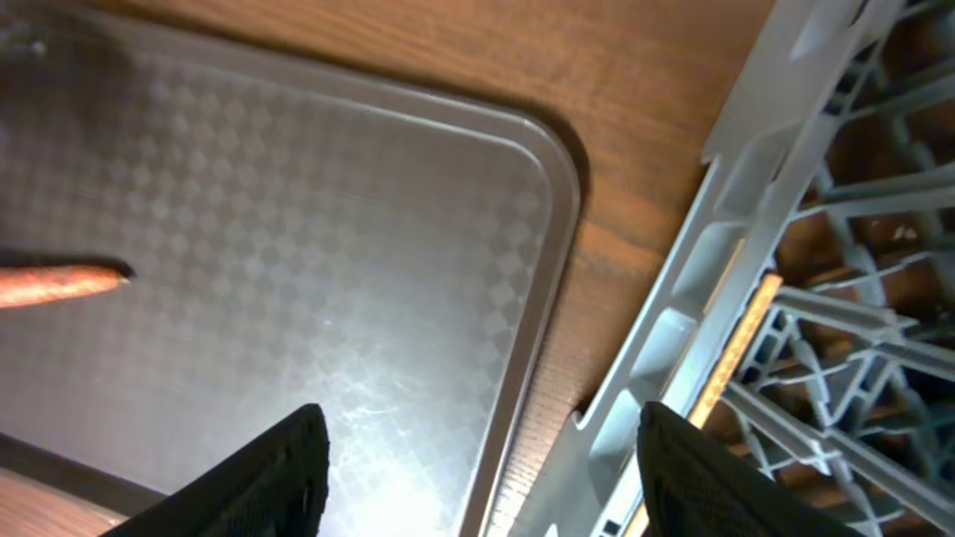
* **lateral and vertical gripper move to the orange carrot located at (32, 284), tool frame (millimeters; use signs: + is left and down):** (+274, +63)
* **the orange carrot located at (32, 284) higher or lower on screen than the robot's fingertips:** higher
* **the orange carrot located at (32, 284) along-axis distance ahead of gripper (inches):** 7.5
